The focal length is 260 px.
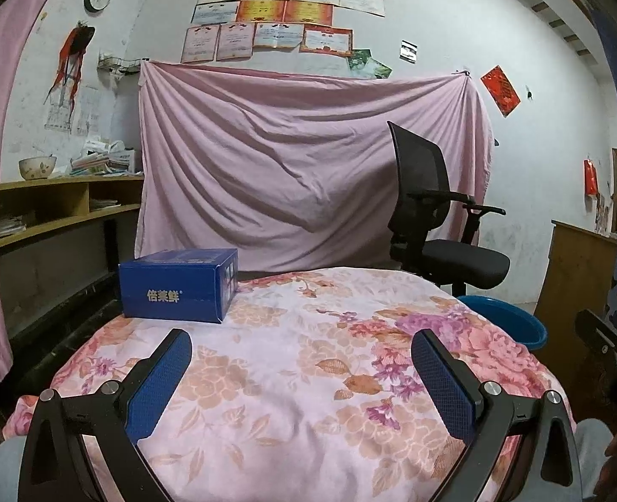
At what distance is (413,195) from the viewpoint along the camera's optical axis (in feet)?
2.56

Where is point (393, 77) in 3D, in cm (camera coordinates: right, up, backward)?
(48.4, 96.7, -116.5)

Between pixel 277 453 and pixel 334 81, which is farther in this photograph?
pixel 334 81

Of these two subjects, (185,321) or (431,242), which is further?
(431,242)

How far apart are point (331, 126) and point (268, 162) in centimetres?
35.7

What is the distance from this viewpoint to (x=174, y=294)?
288 mm

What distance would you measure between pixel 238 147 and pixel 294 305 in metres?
0.99

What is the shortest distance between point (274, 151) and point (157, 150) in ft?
1.89

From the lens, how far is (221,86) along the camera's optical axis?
1044mm

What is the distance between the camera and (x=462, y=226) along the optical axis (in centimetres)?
131.9

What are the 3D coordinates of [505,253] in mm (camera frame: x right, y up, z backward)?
(1431, -6, -1500)

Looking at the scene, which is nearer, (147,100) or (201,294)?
(201,294)

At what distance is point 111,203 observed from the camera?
86.7cm

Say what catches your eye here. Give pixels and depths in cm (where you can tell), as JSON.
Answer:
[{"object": "bowl", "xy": [38, 167]}, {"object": "pink sheet", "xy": [297, 161], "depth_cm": 119.6}, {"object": "table", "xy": [297, 387], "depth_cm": 20.6}, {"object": "wooden shelf", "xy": [68, 199]}, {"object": "blue carton", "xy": [178, 285], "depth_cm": 28.8}]

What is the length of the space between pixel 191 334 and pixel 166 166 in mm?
1096

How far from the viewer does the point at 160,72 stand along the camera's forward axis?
0.96 metres

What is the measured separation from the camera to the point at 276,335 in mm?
296

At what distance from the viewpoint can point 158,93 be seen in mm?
976
